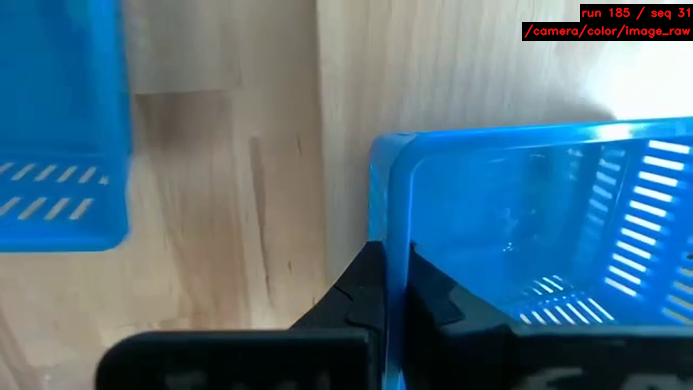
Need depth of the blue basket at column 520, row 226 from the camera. 19.1 centimeters
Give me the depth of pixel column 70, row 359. 18.4 centimeters
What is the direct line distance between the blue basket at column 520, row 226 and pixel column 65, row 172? 21.6 centimeters
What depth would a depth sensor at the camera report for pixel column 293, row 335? 3.5 centimeters
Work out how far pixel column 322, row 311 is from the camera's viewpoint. 6.4 centimeters
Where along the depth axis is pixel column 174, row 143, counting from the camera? 15.6 centimeters
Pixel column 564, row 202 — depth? 19.2 centimeters
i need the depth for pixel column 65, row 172 14.0 centimeters
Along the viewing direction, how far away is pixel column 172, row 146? 15.7 centimeters
